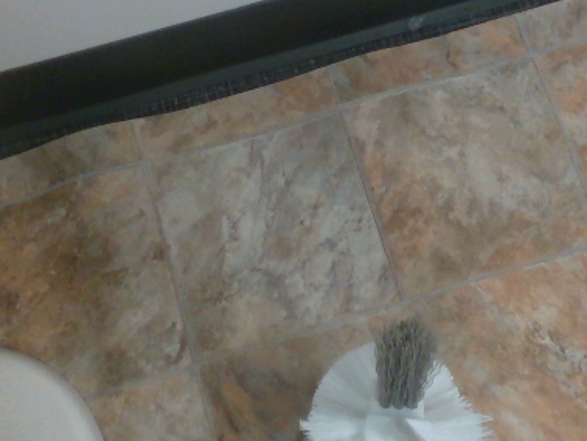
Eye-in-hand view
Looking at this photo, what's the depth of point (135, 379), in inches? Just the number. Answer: 34.1
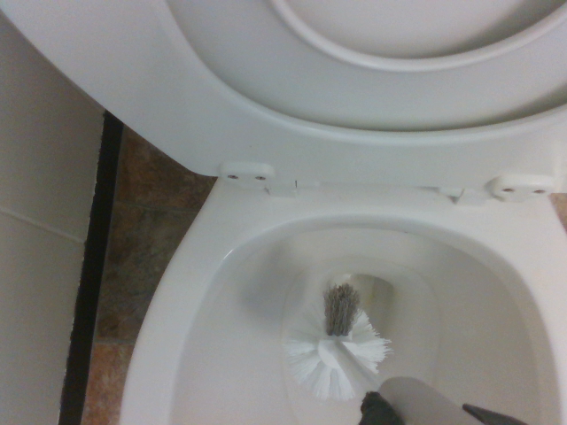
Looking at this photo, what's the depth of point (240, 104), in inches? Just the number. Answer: 11.5
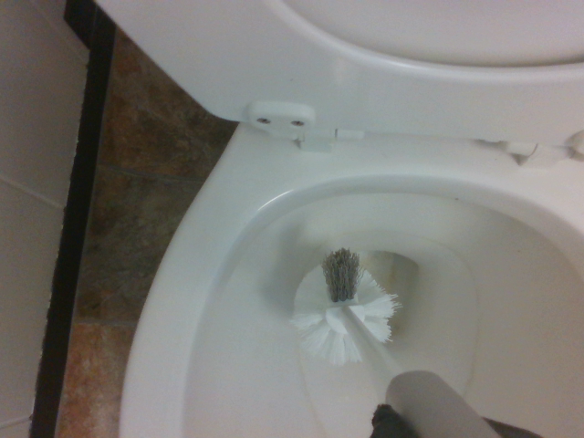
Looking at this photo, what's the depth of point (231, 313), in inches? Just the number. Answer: 16.6
